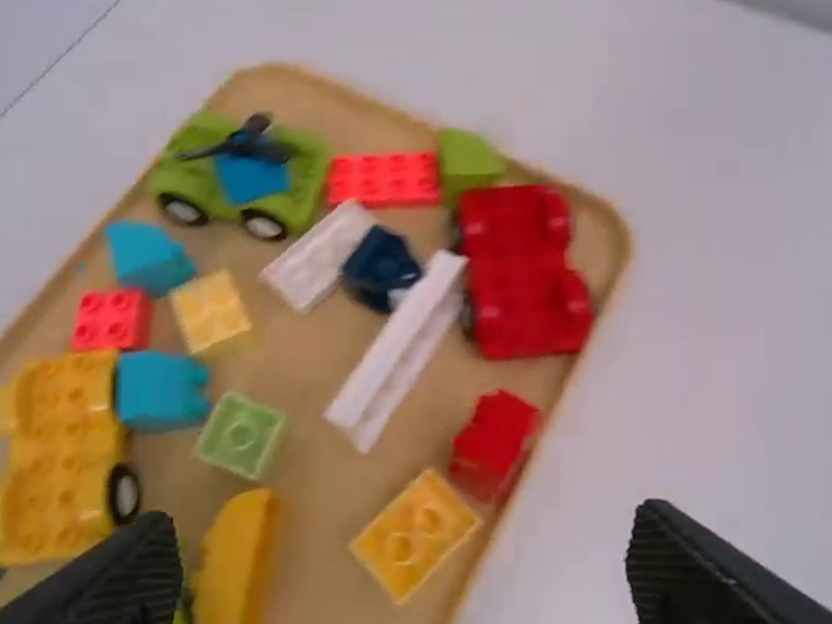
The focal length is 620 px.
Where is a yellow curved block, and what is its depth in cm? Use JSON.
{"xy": [238, 568], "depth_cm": 25.1}
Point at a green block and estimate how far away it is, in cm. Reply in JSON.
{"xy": [243, 437], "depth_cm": 28.7}
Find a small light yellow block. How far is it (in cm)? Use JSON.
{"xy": [210, 312], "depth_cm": 31.4}
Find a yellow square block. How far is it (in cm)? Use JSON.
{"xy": [418, 534], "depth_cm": 26.3}
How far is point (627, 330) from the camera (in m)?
0.321
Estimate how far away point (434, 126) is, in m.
0.373
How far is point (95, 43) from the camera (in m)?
0.424
